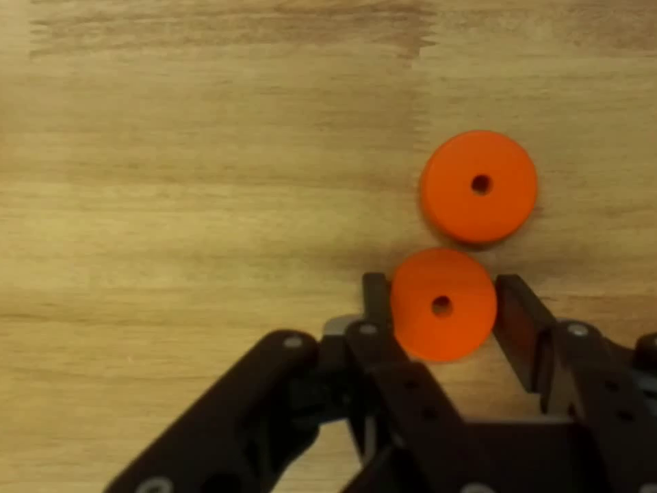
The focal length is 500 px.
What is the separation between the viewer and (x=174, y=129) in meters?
0.173

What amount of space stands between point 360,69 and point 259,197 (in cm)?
5.5

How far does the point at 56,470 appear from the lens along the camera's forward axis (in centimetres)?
18.2

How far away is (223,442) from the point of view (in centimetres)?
8.8

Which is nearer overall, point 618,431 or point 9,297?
point 618,431

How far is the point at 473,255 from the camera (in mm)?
170

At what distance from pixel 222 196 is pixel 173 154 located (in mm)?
22

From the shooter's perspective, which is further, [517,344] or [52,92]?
[52,92]

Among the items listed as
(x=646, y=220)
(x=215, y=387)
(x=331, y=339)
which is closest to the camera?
(x=215, y=387)

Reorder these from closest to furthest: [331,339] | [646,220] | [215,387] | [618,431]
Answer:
[618,431], [215,387], [331,339], [646,220]

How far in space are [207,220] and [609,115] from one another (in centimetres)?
14.1

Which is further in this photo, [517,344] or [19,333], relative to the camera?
[19,333]

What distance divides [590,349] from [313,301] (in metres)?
0.089

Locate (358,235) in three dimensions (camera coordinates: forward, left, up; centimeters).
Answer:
(17.2, -1.0, 0.4)

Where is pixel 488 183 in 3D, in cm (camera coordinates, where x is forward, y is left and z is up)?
(16.1, -5.2, 2.1)

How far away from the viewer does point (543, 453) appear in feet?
0.282

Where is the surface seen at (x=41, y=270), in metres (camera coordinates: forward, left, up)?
(0.178, 0.099, -0.008)

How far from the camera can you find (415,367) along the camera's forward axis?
3.99 inches

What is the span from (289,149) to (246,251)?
38 mm

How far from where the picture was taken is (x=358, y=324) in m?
0.128

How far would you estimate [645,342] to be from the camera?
0.116 m

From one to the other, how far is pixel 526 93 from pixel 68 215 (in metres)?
0.162

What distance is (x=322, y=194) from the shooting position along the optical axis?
0.564 feet
